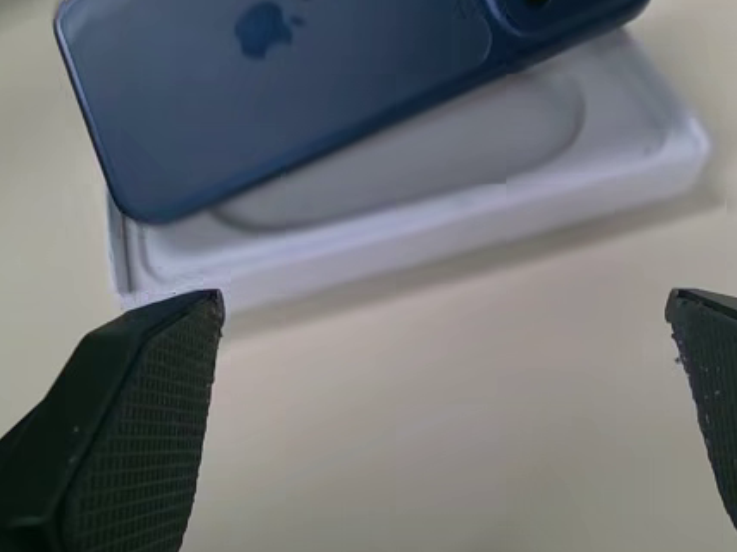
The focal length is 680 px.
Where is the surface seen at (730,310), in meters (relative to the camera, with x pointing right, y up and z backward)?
(0.045, -0.004, -0.083)

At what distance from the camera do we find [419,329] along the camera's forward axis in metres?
0.19

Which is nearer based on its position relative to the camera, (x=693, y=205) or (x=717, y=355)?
(x=717, y=355)

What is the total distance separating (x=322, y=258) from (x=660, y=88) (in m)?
0.12

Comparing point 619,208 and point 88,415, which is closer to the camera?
point 88,415

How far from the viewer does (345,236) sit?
7.91 inches

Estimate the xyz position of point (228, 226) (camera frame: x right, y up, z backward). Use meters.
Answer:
(-0.043, 0.016, -0.212)

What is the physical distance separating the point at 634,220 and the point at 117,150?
0.511 ft

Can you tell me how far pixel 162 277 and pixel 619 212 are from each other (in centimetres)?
14.0

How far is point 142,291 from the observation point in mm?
204

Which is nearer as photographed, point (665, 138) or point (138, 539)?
point (138, 539)

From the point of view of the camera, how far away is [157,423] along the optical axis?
7.5cm

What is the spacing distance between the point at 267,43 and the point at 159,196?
0.179 feet

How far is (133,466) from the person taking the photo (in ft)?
0.22

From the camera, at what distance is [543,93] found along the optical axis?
22.7 cm

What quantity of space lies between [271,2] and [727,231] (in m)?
0.15

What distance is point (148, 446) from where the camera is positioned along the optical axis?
0.237ft

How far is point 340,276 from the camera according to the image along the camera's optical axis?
202mm

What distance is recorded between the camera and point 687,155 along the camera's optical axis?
207 millimetres

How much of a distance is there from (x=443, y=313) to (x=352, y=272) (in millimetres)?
30

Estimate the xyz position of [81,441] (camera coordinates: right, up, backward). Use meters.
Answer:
(-0.026, -0.015, -0.062)
